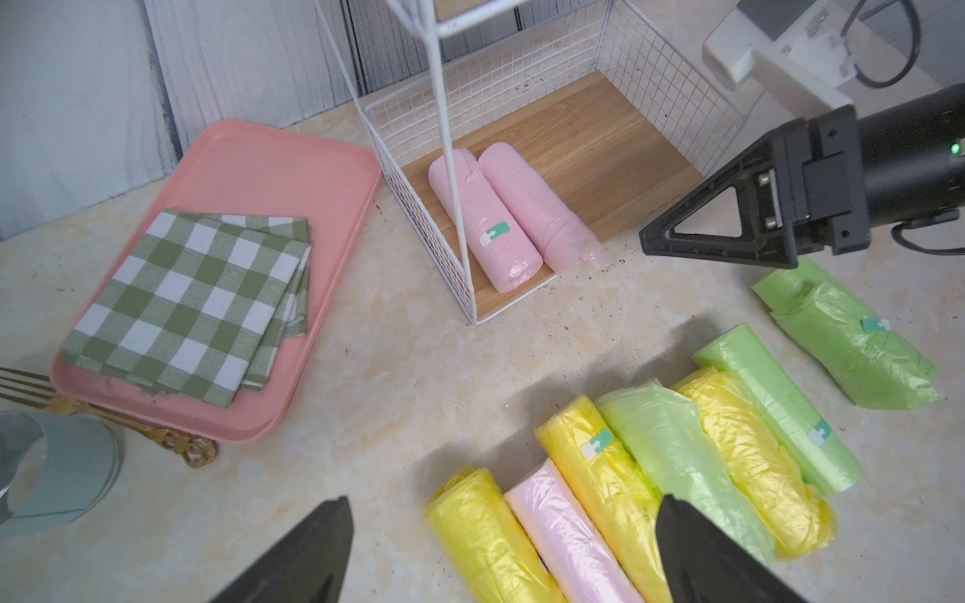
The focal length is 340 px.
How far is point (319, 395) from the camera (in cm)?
30.0
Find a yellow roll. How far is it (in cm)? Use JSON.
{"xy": [795, 511], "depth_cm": 23.3}
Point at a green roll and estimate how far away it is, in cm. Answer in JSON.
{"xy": [735, 353], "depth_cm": 27.4}
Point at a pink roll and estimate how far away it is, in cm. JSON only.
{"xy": [561, 530], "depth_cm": 23.1}
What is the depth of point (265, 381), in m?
0.29
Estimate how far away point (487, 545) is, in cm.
22.5
